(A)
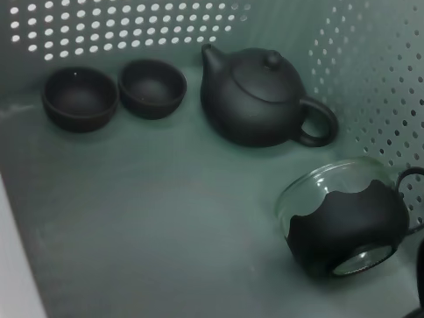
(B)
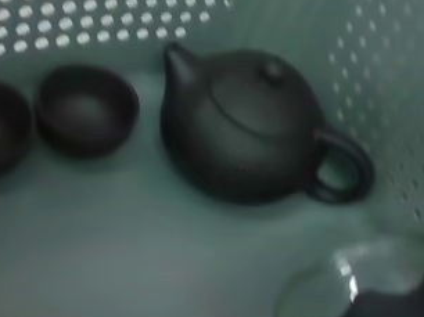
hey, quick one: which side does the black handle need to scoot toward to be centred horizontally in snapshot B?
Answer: left
